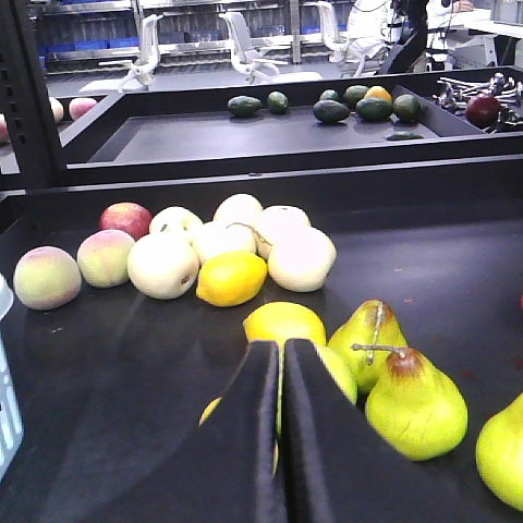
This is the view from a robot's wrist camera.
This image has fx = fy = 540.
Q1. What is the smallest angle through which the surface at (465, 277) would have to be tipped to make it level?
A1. 0 deg.

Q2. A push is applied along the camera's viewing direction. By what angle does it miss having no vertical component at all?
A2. 28 deg.

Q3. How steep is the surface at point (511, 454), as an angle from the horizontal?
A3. 53 deg.

